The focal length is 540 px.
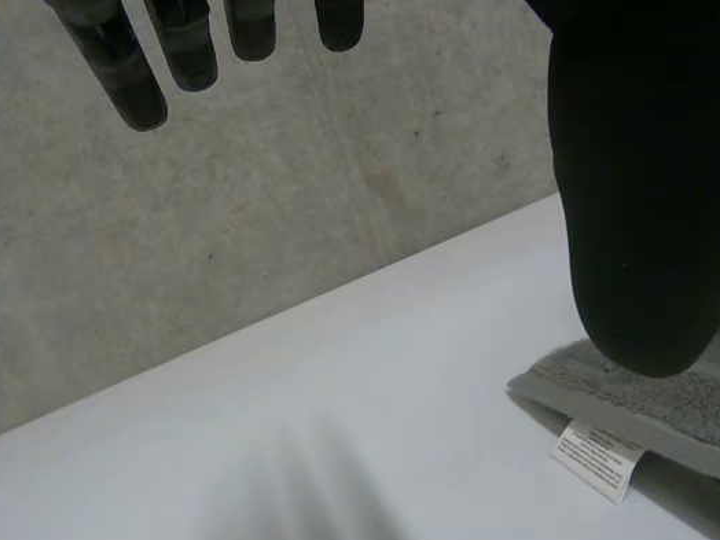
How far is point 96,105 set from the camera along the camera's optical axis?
62.1 cm

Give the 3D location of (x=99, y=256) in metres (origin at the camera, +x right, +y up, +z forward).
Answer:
(-0.328, 0.017, 0.676)

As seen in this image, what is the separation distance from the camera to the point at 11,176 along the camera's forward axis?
2.013 ft

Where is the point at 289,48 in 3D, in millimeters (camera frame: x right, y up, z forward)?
(-90, 281, 676)

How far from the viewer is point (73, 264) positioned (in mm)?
668

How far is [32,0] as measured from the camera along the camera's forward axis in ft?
1.85

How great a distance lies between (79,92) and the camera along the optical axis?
2.001 feet

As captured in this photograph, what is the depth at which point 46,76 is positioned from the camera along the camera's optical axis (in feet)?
1.94

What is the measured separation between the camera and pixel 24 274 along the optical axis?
65.2 centimetres

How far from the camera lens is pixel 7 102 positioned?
1.929ft

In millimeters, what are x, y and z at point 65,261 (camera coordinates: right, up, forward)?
(-365, 10, 664)

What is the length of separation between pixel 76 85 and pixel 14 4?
0.312 feet

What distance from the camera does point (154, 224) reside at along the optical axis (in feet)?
2.26
